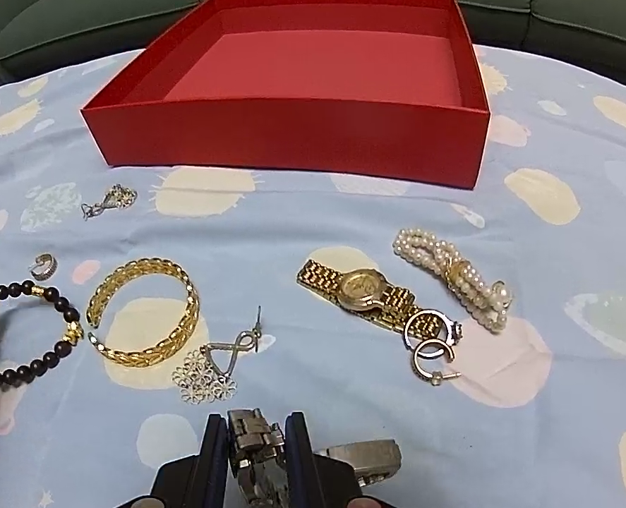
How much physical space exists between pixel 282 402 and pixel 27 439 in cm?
11.9

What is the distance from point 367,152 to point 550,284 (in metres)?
0.116

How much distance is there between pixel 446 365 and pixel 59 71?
53.5 centimetres

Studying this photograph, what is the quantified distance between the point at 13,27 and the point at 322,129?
128.8 cm

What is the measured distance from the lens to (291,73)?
340 mm

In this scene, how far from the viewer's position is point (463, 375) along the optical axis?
0.161 m

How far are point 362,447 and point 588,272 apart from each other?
0.485 ft

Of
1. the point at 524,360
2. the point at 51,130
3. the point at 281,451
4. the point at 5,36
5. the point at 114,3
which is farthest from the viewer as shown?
the point at 5,36

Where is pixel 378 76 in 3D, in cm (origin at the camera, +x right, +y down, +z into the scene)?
(5.5, -14.2, 32.5)

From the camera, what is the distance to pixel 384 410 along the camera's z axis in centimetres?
15.4

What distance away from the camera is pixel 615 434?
13.5cm

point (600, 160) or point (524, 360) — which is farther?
point (600, 160)

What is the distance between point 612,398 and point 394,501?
0.105 meters

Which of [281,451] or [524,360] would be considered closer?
[281,451]

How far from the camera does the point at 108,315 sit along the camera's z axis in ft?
0.635

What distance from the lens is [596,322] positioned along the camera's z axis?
170 mm

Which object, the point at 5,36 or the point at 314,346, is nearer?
the point at 314,346

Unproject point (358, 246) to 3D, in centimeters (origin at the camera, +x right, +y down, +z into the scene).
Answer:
(2.2, -0.4, 20.9)

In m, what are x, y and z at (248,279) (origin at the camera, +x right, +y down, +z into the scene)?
(-0.030, 0.012, 0.201)

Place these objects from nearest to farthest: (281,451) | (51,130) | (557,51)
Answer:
(281,451)
(51,130)
(557,51)

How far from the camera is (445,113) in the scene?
0.199 meters

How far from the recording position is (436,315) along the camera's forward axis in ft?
0.570

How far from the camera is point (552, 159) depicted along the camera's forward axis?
0.806 feet
